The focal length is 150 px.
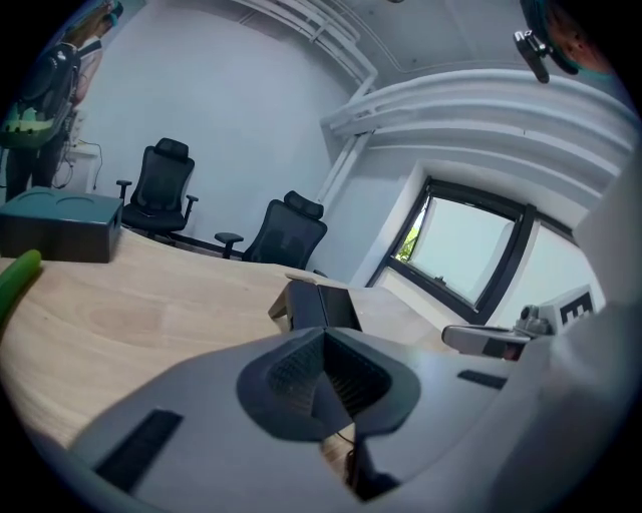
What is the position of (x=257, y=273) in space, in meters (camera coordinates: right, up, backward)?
(-0.158, -0.046, -0.356)

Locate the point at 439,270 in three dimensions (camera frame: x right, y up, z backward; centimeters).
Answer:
(108.8, -14.3, -118.0)

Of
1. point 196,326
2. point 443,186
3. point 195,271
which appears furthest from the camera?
point 443,186

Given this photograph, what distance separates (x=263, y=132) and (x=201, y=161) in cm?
67.4

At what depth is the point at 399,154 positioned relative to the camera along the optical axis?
3.750ft

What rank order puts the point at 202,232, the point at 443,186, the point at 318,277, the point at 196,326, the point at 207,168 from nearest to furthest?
the point at 196,326
the point at 318,277
the point at 443,186
the point at 207,168
the point at 202,232

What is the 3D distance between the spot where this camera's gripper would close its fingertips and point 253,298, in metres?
0.211

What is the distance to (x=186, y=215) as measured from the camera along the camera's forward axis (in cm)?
96.0

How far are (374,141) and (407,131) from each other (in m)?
0.459

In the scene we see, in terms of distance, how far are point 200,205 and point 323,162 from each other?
1.464 m

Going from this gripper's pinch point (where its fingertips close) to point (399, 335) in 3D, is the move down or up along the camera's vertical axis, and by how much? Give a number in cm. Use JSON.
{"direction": "down", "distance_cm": 19.4}

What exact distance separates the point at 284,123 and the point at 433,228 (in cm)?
183.8

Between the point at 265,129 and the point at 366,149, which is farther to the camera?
the point at 366,149

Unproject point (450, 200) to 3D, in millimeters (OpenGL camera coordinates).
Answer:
(1064, 442, -982)

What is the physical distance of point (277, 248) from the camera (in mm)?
1065

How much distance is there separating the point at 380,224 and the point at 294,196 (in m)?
0.725

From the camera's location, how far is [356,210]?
139.8 centimetres

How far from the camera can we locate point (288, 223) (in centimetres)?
112.2

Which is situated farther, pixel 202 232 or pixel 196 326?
pixel 202 232

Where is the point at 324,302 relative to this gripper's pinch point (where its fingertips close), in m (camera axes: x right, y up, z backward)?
(-0.003, -0.015, -0.100)

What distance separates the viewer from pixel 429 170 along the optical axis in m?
1.032

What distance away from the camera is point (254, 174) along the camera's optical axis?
1.389 meters

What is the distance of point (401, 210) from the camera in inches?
44.85

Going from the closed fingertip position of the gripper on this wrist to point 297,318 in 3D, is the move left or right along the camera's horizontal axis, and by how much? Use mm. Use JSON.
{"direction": "left", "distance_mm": 36}

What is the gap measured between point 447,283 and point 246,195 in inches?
84.22

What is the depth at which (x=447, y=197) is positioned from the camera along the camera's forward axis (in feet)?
3.265

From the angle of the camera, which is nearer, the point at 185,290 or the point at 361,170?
the point at 185,290
